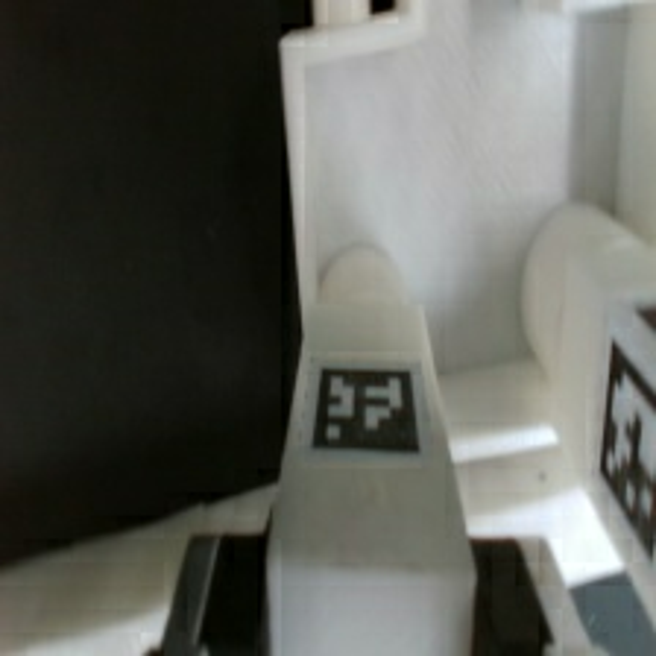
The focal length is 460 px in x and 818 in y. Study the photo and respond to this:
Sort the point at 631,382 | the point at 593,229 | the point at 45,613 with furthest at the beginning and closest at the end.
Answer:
the point at 45,613 → the point at 593,229 → the point at 631,382

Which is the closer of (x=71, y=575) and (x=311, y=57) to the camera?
(x=311, y=57)

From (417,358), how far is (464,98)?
64 mm

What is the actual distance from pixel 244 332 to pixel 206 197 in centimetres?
2.7

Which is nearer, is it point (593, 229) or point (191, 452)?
point (593, 229)

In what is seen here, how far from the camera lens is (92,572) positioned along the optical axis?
0.162 metres

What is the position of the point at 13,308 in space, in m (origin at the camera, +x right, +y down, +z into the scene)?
(-0.105, -0.003, 0.152)

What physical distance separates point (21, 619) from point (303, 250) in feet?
0.389

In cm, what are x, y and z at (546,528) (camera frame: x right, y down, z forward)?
(6.0, 3.2, 13.0)

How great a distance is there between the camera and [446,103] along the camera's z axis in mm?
138

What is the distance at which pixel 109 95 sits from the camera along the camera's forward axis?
0.455 feet

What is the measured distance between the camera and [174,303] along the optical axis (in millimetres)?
152

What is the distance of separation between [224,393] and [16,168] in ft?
0.244

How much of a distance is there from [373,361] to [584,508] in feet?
0.252

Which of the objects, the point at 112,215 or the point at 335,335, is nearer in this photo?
the point at 335,335

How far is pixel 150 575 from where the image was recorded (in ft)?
0.505

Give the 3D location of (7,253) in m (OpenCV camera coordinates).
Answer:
(-0.104, -0.012, 0.148)

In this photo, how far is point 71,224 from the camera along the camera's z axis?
146 millimetres

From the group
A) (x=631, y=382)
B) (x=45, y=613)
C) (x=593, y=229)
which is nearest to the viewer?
(x=631, y=382)

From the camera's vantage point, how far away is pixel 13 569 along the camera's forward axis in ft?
0.561

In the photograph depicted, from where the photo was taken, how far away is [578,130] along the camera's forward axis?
0.459ft

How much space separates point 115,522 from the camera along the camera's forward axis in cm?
16.8

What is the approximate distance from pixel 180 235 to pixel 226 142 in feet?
0.076
